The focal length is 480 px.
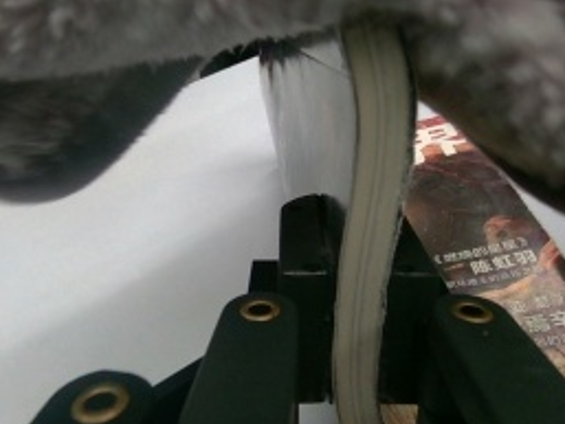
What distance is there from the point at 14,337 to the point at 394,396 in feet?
0.66

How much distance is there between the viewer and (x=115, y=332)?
0.694ft

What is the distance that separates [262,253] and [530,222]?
126 millimetres

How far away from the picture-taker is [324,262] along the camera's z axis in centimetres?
8.2

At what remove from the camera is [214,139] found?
37.4 cm

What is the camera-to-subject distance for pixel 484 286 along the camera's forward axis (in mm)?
188

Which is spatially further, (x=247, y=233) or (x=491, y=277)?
(x=247, y=233)

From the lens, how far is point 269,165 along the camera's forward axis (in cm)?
32.0

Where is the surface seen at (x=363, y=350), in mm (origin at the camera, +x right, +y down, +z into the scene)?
(12, 21, 72)

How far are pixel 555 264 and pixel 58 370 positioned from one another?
0.681ft

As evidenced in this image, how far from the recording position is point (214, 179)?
12.59 inches

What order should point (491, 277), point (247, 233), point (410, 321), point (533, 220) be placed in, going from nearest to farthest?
1. point (410, 321)
2. point (491, 277)
3. point (533, 220)
4. point (247, 233)

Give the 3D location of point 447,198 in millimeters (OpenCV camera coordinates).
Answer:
(83, -7, 240)

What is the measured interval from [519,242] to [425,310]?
14.8 cm

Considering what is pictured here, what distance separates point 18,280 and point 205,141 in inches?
6.66

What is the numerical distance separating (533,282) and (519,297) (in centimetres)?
1.1

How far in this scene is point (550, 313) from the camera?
0.558 ft

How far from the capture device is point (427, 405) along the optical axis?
0.249 ft

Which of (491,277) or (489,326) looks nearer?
(489,326)

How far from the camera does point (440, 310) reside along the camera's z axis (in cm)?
7.3

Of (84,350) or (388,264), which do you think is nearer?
(388,264)

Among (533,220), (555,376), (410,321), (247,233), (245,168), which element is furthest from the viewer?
(245,168)

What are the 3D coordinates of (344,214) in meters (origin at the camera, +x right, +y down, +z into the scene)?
(0.009, 0.000, 0.069)
